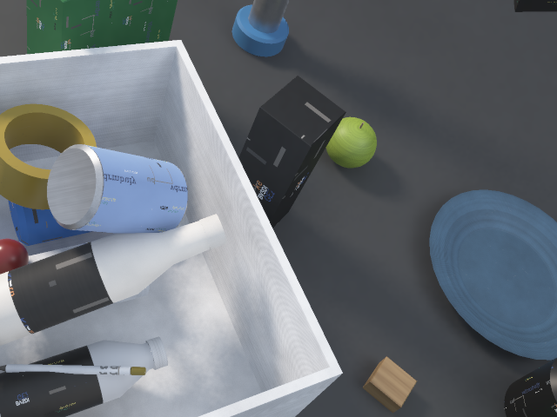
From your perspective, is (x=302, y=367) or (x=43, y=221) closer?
(x=302, y=367)

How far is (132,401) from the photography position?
2.210 ft

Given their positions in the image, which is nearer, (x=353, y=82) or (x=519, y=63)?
(x=353, y=82)

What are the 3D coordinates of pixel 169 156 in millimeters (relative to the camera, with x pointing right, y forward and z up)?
(-135, 822, 64)

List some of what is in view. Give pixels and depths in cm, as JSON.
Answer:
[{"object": "bottle", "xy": [96, 275], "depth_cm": 58.1}, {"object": "pen", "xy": [76, 369], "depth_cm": 60.6}]

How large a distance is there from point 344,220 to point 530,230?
11.34 inches

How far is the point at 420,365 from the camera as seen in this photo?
2.624 ft

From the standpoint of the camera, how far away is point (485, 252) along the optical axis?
923 millimetres

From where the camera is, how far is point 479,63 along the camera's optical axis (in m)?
1.164

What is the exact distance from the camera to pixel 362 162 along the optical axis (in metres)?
0.905

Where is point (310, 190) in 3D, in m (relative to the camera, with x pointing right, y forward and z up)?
(0.043, 0.895, 0.024)

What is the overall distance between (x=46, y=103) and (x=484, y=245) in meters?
0.600

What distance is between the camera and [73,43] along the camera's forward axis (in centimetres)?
71.6

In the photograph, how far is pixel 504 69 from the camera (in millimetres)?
1177

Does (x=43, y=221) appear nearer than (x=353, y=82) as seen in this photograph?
Yes

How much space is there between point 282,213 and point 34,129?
30.2 centimetres

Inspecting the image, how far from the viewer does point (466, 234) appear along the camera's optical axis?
92.9cm

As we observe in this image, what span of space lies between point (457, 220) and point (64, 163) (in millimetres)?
561
